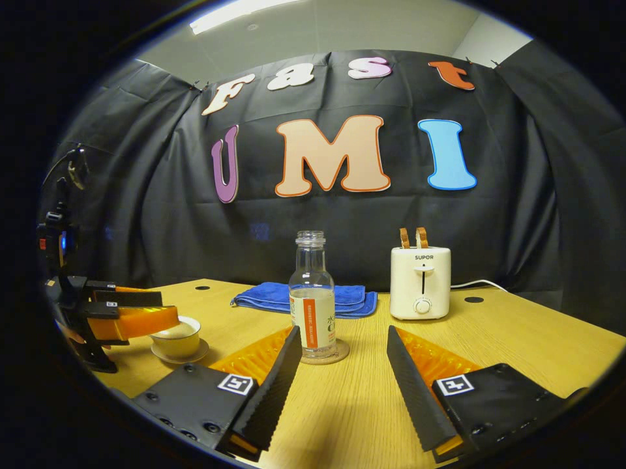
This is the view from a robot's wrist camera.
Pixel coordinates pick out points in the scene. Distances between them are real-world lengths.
how far the spot at x=447, y=129 from the spot at x=491, y=224 Answer: about 377 mm
Determine whether the spot at x=446, y=292 or the spot at x=495, y=140 is closer to the camera. Answer: the spot at x=446, y=292
what depth is the spot at x=492, y=361 at Answer: about 141 mm
Which is farther away in this picture, the spot at x=330, y=86 or the spot at x=447, y=129? Answer: the spot at x=330, y=86
What is the true 3D distance from the spot at x=446, y=292 to the spot at x=495, y=140? Answer: about 623 mm
Next, the distance between the spot at x=330, y=86 and the spot at x=492, y=361. Answer: about 990 mm
The spot at x=394, y=235 is how far from the camera? Answer: about 560 mm
distance from camera to the spot at x=491, y=224? Answer: about 457 mm
